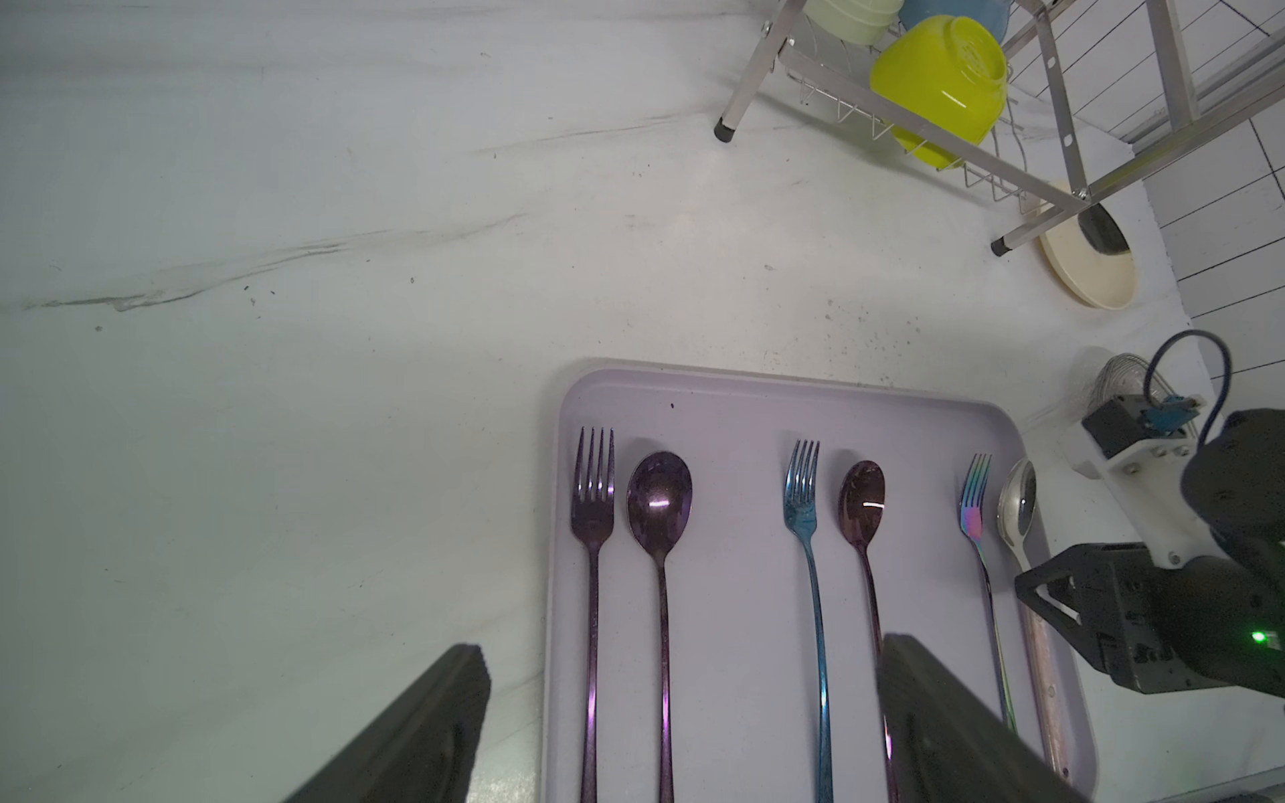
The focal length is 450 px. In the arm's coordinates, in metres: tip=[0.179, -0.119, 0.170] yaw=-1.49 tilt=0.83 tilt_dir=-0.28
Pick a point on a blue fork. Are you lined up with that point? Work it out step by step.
Blue fork: at (800, 475)
Where the gripper would land if it went straight down: (544, 590)
Gap right in the image ≈ 0.165 m
Gap up in the image ≈ 0.062 m
Image right, in the arm's axes = (cos(yaw), sin(yaw)) = (cos(-1.49), sin(-1.49)) = (0.081, -0.997)
Image up, in the arm's axes = (-sin(yaw), cos(yaw)) = (0.997, 0.081)
Move = gap right × image right + gap up × image up = 0.165 × (0.081, -0.997) + 0.062 × (0.997, 0.081) = (0.075, -0.159) m
New position = tip + move = (0.179, -0.119) + (0.075, -0.159) = (0.254, -0.278) m
Distance to move = √(0.075² + (-0.159)²) = 0.176 m
Lined up (within 0.02 m)? 0.176 ≥ 0.02, so no
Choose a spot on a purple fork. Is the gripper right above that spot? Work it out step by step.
Purple fork: at (591, 494)
Where the gripper would land if it went straight down: (544, 590)
Gap right in the image ≈ 0.023 m
Gap up in the image ≈ 0.045 m
Image right, in the arm's axes = (cos(yaw), sin(yaw)) = (cos(-1.49), sin(-1.49)) = (0.081, -0.997)
Image up, in the arm's axes = (-sin(yaw), cos(yaw)) = (0.997, 0.081)
Move = gap right × image right + gap up × image up = 0.023 × (0.081, -0.997) + 0.045 × (0.997, 0.081) = (0.047, -0.019) m
New position = tip + move = (0.179, -0.119) + (0.047, -0.019) = (0.226, -0.138) m
Distance to move = √(0.047² + (-0.019)²) = 0.051 m
Lined up (within 0.02 m)? 0.051 ≥ 0.02, so no
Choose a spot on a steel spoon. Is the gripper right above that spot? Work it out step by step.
Steel spoon: at (658, 500)
Where the gripper would land if it went straight down: (544, 590)
Gap right in the image ≈ 0.058 m
Gap up in the image ≈ 0.042 m
Image right, in the arm's axes = (cos(yaw), sin(yaw)) = (cos(-1.49), sin(-1.49)) = (0.081, -0.997)
Image up, in the arm's axes = (-sin(yaw), cos(yaw)) = (0.997, 0.081)
Move = gap right × image right + gap up × image up = 0.058 × (0.081, -0.997) + 0.042 × (0.997, 0.081) = (0.047, -0.054) m
New position = tip + move = (0.179, -0.119) + (0.047, -0.054) = (0.226, -0.173) m
Distance to move = √(0.047² + (-0.054)²) = 0.072 m
Lined up (within 0.02 m)? 0.072 ≥ 0.02, so no
